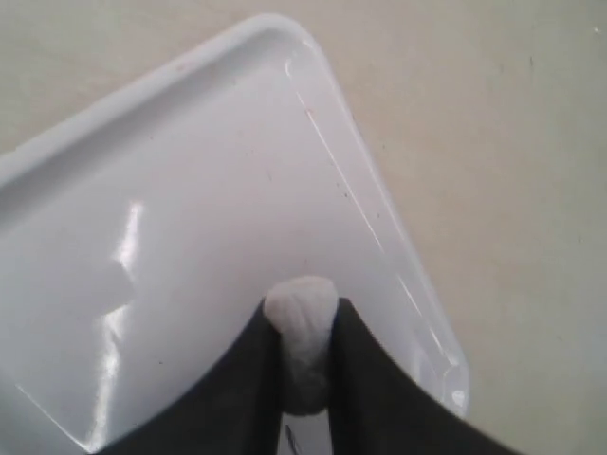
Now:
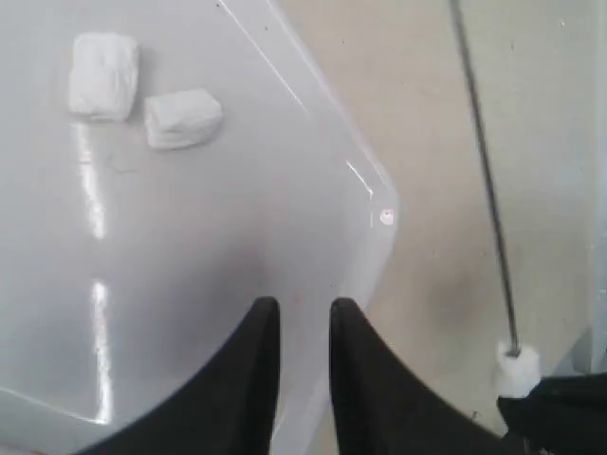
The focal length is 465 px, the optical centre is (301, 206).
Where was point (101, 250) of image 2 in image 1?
hidden
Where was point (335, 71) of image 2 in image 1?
[425, 252]
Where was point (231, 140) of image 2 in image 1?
hidden
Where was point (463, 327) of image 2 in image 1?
out of view
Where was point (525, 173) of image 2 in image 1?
[587, 365]
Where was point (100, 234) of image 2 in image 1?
hidden
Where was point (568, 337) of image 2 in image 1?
out of view
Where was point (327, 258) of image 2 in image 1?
hidden
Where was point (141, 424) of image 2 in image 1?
on the gripper
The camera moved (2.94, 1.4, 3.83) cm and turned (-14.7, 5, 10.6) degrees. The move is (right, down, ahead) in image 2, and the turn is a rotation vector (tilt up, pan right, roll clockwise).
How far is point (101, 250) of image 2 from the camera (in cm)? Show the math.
In image 1: hidden, so can't triangulate
Estimated depth ≈ 15.8 cm
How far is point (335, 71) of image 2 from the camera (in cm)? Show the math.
In image 1: (425, 252)
Lens distortion: small
Corrected for the turn = (425, 252) rotated by (14.7, -5, -10.6) degrees = (379, 113)
Parallax in x = 379 - 335 = 44 px
Pixels from centre = 379 - 301 = 78 px
Depth = (focal length * move right - pixels from centre * move ahead) / parallax = (465 * 2.94 - 78 * 3.83) / 44 = (1367.1 - 298.74) / 44 = 1068.36 / 44 = 24.3 cm
